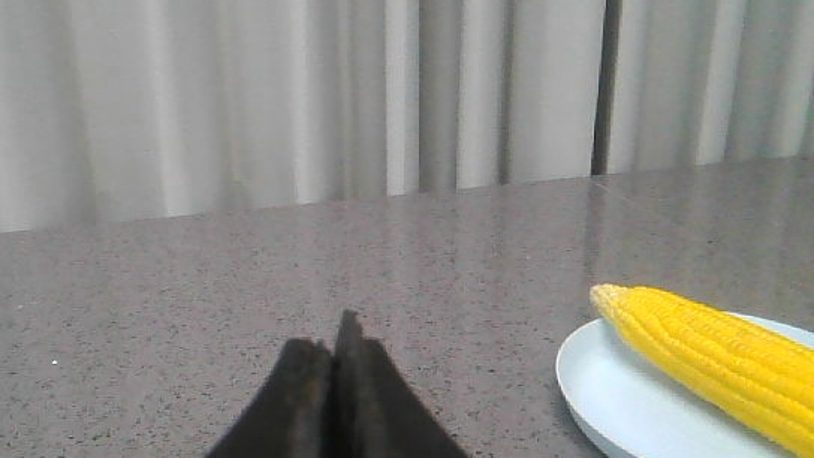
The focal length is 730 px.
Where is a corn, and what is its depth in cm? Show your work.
Position in the image: (748, 370)
Edges: (692, 391), (737, 318)
Apparent size = √((737 - 692)² + (391 - 318)²) = 86 px
Physical size ≈ 4.7 cm
Distance from the camera = focal length × physical size / apparent size = 730 × 4.7 / 86 = 39.9 cm
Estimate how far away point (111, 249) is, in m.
0.686
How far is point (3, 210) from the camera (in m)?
0.740
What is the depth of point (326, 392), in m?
0.104
